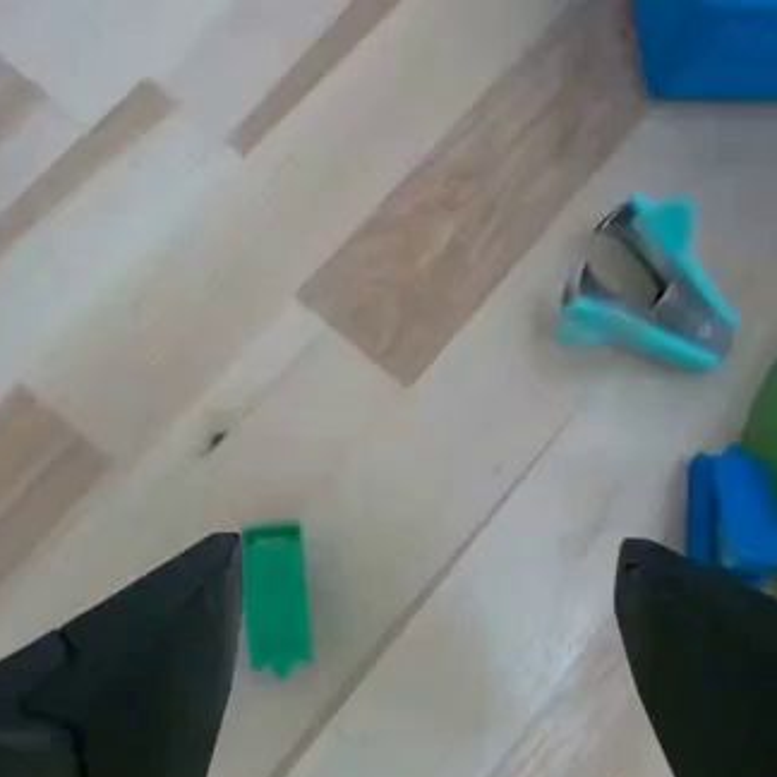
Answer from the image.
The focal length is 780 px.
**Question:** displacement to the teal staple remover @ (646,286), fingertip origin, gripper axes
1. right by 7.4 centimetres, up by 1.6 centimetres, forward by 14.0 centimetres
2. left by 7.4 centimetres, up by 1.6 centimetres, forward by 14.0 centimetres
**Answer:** 1. right by 7.4 centimetres, up by 1.6 centimetres, forward by 14.0 centimetres

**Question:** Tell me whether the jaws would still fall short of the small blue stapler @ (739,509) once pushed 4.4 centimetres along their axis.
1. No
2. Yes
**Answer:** 2. Yes

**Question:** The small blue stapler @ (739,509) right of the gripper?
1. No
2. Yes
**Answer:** 2. Yes

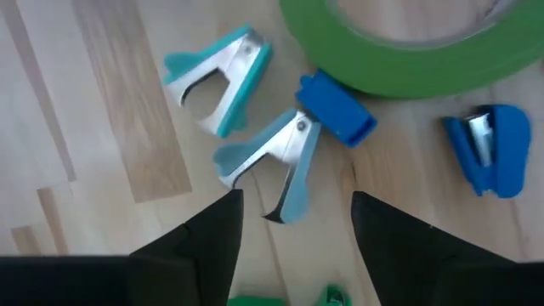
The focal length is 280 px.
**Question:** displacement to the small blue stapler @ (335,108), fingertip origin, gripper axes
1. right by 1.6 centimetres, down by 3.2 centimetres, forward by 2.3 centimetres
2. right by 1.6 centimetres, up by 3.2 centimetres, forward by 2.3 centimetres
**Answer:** 2. right by 1.6 centimetres, up by 3.2 centimetres, forward by 2.3 centimetres

